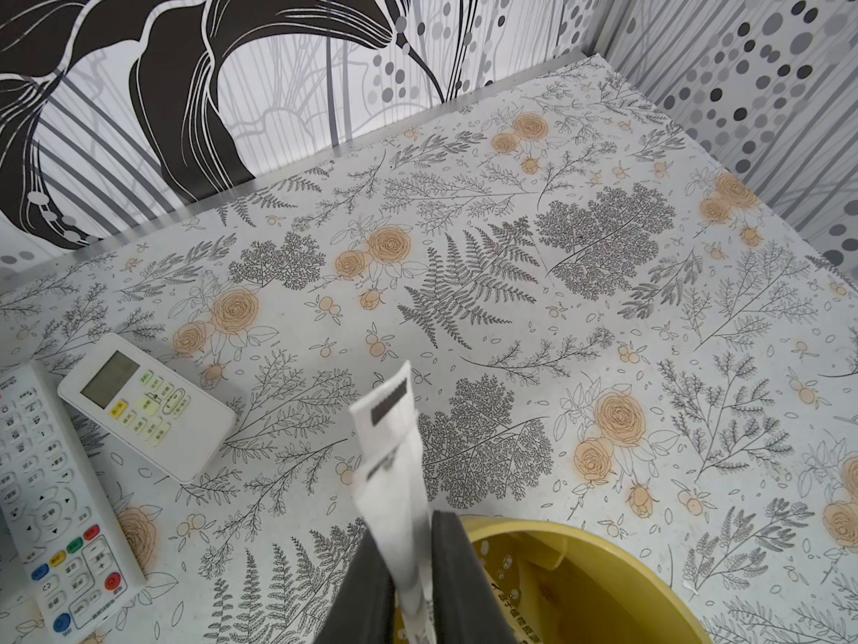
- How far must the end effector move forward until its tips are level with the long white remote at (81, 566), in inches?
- roughly 2.9 in
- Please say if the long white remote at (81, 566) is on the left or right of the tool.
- left
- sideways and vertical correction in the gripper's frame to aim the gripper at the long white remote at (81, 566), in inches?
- 8.0 in to the left and 5.5 in down
